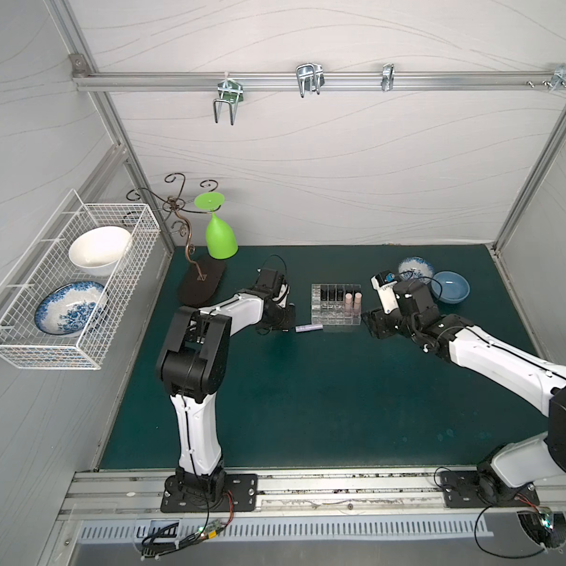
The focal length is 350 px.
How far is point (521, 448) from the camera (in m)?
0.58
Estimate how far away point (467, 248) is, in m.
1.26
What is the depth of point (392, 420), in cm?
85.6
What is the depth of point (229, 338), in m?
0.57
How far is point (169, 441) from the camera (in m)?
0.61
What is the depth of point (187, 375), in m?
0.53
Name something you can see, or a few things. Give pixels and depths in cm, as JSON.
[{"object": "green plastic goblet", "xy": [221, 243], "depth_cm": 93.8}, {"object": "aluminium base rail", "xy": [278, 492], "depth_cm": 75.9}, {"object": "dark metal cup stand", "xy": [201, 282], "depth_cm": 111.4}]
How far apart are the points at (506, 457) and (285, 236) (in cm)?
89.7
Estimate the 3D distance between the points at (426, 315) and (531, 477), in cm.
31.4
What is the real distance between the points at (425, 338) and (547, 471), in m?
0.27
